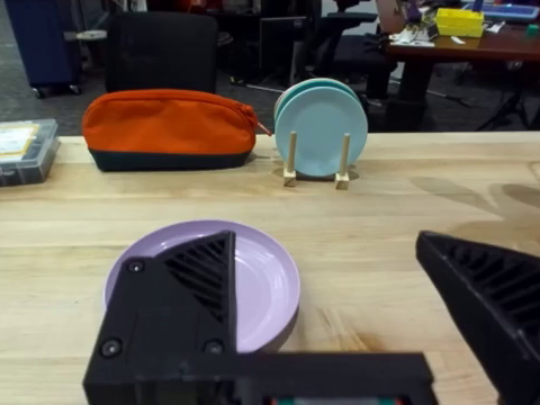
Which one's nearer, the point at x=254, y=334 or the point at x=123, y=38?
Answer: the point at x=254, y=334
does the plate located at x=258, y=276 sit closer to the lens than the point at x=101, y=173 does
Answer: yes
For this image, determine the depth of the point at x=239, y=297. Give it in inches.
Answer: 15.3 in
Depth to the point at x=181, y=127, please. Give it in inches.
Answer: 21.6 in
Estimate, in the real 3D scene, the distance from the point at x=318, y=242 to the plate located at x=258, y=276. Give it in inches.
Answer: 3.5 in
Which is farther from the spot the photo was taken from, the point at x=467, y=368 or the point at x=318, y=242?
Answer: the point at x=318, y=242
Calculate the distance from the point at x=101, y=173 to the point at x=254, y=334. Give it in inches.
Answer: 13.4 in
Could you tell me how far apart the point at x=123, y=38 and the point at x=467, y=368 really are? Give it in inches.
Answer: 62.8 in
